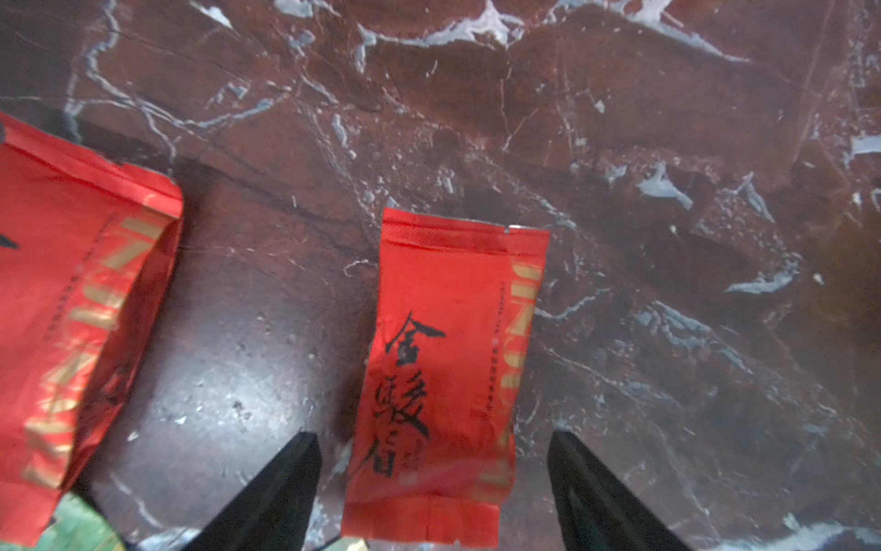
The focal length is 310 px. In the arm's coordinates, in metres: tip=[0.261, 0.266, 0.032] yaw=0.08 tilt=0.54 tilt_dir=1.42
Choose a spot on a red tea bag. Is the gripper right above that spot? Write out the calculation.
Red tea bag: pixel (429, 272)
Where the gripper would land: (434, 448)
Offset right in the picture ≈ -0.003 m
Offset up in the picture ≈ 0.050 m
Picture right, in the arm's axes = (cos(yaw), sin(yaw)) = (cos(0.08), sin(0.08)) = (0.997, 0.080)
Picture up, in the arm's axes = (-sin(yaw), cos(yaw)) = (-0.080, 0.997)
Move = offset right · picture right + offset up · picture up = -0.003 · (0.997, 0.080) + 0.050 · (-0.080, 0.997) = (-0.007, 0.050) m
Target = tip + move = (0.261, 0.266) + (-0.007, 0.050) = (0.254, 0.316) m
Length of the move = √((-0.007)² + 0.050²) = 0.050 m
Lined up (within 0.02 m)? 0.050 ≥ 0.02, so no
